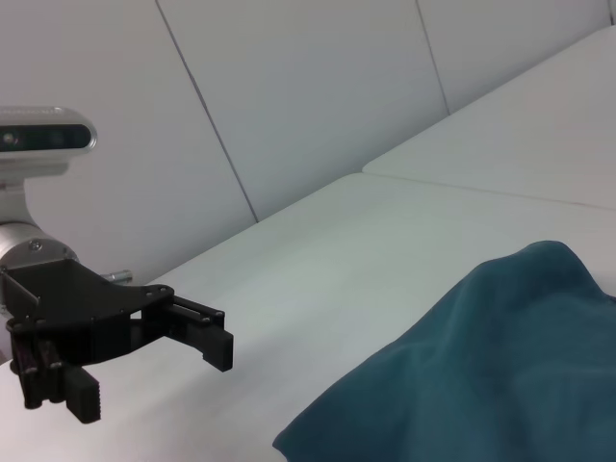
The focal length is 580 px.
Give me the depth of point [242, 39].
85.2 cm

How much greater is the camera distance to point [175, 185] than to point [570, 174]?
24.6 cm

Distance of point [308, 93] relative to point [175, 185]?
25.0 cm

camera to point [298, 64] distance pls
89.5 cm

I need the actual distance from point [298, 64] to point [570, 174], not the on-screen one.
45.0 cm

